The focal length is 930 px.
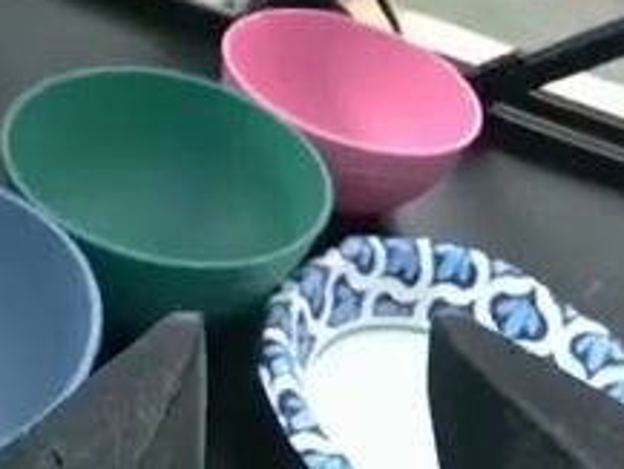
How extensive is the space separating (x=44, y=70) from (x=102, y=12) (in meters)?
0.098

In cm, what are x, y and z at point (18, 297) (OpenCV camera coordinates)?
(-11.4, 2.5, 35.5)

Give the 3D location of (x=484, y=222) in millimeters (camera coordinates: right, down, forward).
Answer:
(105, -8, 587)

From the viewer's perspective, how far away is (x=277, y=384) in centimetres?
36.5

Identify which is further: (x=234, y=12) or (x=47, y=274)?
(x=234, y=12)

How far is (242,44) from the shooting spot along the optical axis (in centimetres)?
53.3

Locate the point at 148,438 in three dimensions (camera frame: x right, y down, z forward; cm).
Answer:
(-1.3, 1.6, 7.3)

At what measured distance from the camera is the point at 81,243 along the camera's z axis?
0.355 metres

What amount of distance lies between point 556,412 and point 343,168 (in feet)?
1.301

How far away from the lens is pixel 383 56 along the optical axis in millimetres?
579

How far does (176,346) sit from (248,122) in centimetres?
38.0

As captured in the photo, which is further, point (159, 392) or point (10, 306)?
point (10, 306)

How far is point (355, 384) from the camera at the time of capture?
43.2cm

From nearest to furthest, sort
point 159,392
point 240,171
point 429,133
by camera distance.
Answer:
point 159,392
point 240,171
point 429,133

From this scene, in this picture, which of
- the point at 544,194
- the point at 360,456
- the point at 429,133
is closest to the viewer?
the point at 360,456

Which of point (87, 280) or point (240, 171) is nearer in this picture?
point (87, 280)

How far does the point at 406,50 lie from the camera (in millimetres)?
576

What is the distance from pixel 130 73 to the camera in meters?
0.456

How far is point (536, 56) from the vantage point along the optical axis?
2.153 ft

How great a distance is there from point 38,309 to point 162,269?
50 mm

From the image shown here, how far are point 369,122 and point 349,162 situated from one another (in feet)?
0.368

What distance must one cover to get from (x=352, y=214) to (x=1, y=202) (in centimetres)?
21.8

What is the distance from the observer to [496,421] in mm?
86
